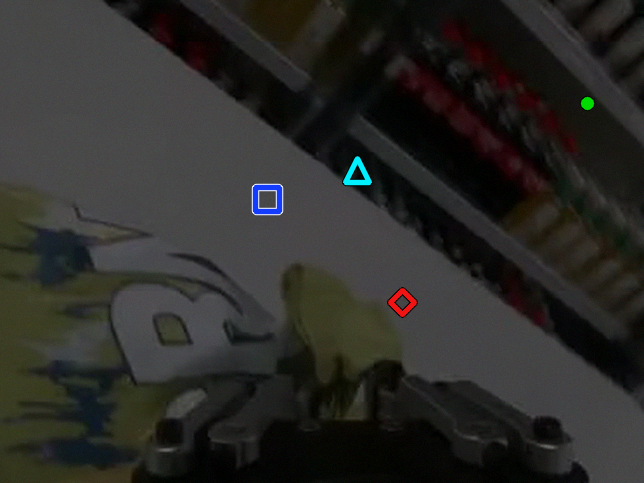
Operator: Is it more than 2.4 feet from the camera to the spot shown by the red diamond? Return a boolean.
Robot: false
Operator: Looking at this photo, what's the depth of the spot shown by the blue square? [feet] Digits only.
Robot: 1.5
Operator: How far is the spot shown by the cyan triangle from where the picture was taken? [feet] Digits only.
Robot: 4.4
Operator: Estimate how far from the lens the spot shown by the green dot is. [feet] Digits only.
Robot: 4.7
